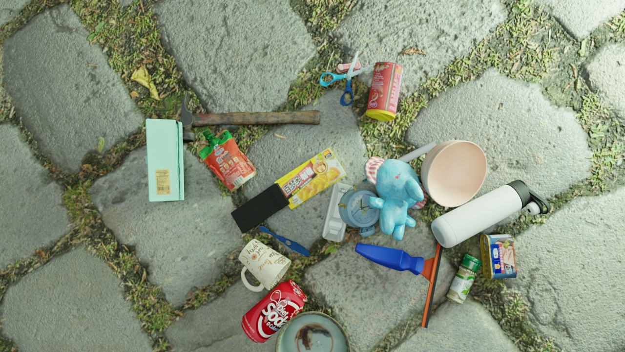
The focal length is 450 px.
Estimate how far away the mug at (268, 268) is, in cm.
101.1
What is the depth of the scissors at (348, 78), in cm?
104.1
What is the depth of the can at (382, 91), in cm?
102.1
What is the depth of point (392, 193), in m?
0.894
